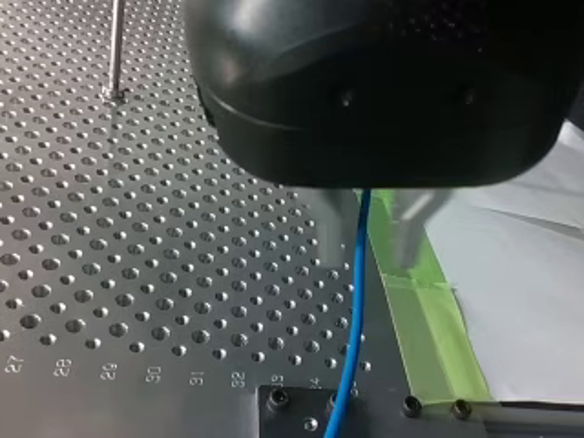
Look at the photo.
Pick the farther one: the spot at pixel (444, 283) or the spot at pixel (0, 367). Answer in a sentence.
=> I'd go with the spot at pixel (444, 283).
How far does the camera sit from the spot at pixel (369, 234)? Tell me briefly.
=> 39.9 cm from the camera.
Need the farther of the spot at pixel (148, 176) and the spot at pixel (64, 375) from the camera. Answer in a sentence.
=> The spot at pixel (148, 176) sits farther back.
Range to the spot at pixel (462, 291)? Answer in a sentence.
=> It's 37.6 cm away.
